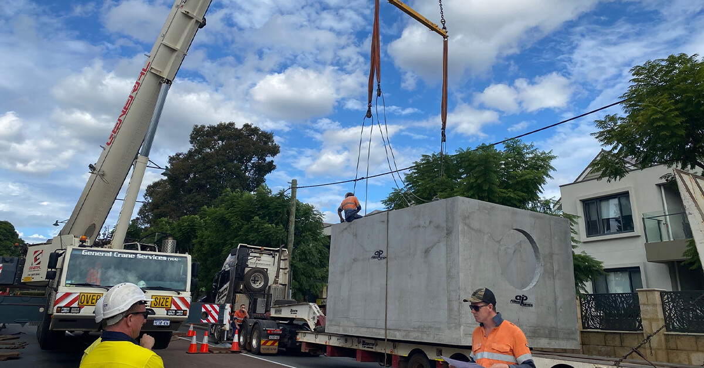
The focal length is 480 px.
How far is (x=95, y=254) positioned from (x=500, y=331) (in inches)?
377

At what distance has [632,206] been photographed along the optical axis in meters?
20.5

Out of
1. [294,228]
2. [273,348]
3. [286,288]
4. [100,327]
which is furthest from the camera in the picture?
[294,228]

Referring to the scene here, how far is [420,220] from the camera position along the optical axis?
28.2ft

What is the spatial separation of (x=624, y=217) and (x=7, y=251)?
256 ft

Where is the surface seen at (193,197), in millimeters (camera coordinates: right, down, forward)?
(-14364, 1199, 43844)

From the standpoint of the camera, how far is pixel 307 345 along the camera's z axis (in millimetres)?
12562

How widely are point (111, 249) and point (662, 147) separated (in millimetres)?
12250

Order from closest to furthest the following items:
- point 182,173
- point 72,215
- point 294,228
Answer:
point 72,215, point 294,228, point 182,173

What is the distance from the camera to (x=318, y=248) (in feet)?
80.3

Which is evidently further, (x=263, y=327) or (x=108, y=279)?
(x=263, y=327)

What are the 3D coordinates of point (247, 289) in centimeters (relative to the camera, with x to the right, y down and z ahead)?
(-374, 379, 1725)

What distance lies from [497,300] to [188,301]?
697 cm

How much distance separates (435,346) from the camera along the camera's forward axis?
8164mm

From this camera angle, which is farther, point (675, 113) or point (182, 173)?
point (182, 173)

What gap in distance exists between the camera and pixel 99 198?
41.6 feet

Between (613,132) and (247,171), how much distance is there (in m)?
39.1

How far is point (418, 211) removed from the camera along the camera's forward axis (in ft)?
28.6

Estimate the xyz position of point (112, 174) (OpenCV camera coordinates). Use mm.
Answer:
(-6359, -257, 12805)

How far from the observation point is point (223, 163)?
44938mm

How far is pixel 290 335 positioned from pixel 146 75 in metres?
8.65

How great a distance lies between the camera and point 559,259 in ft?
28.9

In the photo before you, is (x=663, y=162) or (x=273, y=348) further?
(x=273, y=348)
